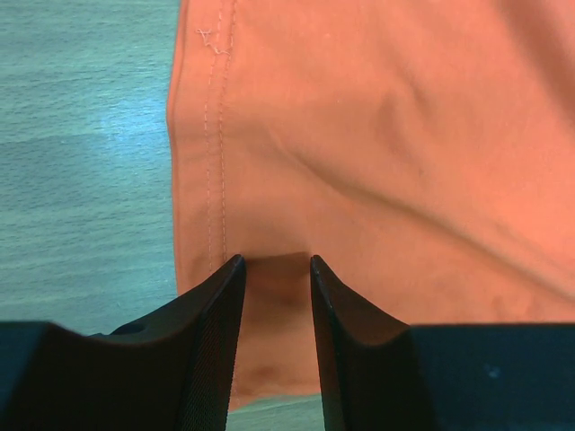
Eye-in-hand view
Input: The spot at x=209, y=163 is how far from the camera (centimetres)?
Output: Approx. 14.3 cm.
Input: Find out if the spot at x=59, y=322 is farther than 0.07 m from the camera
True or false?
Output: True.
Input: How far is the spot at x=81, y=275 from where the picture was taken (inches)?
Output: Approx. 5.8 in.
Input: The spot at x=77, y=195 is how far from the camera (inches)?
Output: Approx. 5.6 in.
